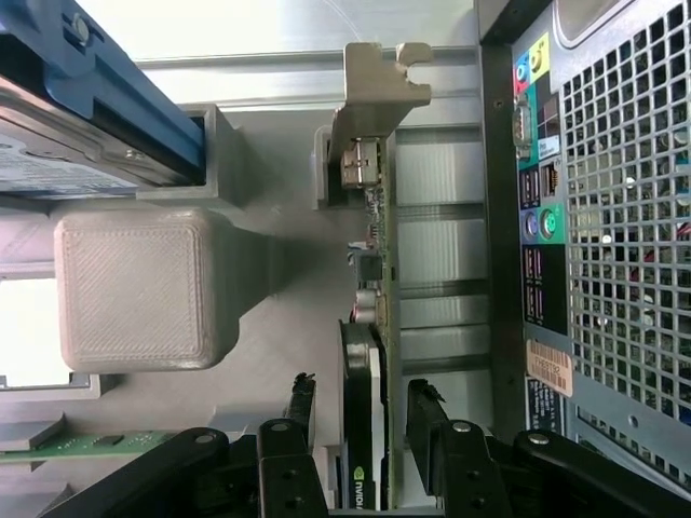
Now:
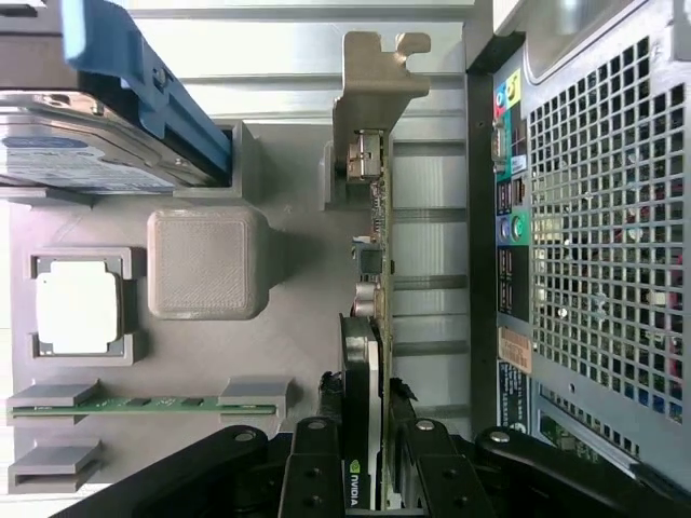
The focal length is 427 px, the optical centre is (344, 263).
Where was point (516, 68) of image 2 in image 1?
[542, 33]
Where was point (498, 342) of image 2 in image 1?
[526, 357]
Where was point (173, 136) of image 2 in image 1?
[113, 118]
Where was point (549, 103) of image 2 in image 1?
[590, 68]
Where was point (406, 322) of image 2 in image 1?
[416, 335]
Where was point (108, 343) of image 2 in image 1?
[71, 373]
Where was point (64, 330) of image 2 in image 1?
[14, 361]
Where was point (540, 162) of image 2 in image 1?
[579, 143]
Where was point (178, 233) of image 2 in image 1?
[97, 248]
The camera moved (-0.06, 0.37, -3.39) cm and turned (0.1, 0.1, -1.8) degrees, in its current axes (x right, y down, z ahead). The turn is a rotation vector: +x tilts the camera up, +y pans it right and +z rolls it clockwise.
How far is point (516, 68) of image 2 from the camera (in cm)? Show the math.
Match in image 1: (542, 33)
Lens distortion: small
Without the rotation = (542, 33) rotated by (-0.1, -0.1, 1.8) degrees = (548, 40)
Parallax in x = 548 − 516 = 32 px
Pixels from centre = 548 − 344 = 204 px
Depth = (focal length × move right − pixels from centre × move ahead) / parallax = (427 × (-0.06) − 204 × (-3.39)) / 32 = (-25.62 − (-691.56)) / 32 = 665.94 / 32 = 20.8 cm
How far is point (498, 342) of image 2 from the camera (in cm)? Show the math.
Match in image 1: (526, 357)
Lens distortion: small
Without the rotation = (526, 357) rotated by (-0.1, -0.1, 1.8) degrees = (522, 363)
Parallax in x = 522 − 498 = 24 px
Pixels from centre = 522 − 344 = 178 px
Depth = (focal length × move right − pixels from centre × move ahead) / parallax = (427 × (-0.06) − 178 × (-3.39)) / 24 = (-25.62 − (-603.42)) / 24 = 577.8 / 24 = 24.1 cm
